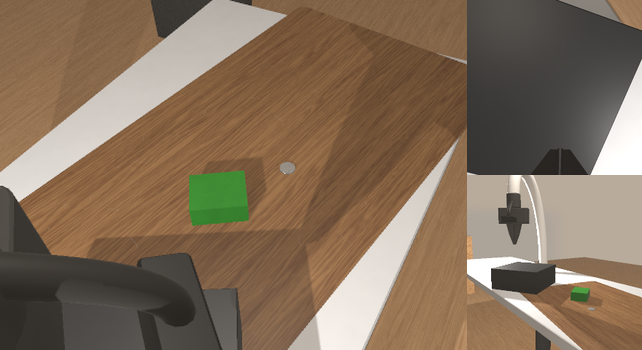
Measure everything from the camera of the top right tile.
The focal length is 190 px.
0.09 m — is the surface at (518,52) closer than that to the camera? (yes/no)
no
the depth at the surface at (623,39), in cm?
16.7 cm
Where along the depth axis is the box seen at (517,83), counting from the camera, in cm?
18.4 cm
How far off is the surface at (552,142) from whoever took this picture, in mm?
201 mm
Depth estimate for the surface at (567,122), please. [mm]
194 mm
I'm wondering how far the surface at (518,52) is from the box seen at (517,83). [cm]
2.9 cm
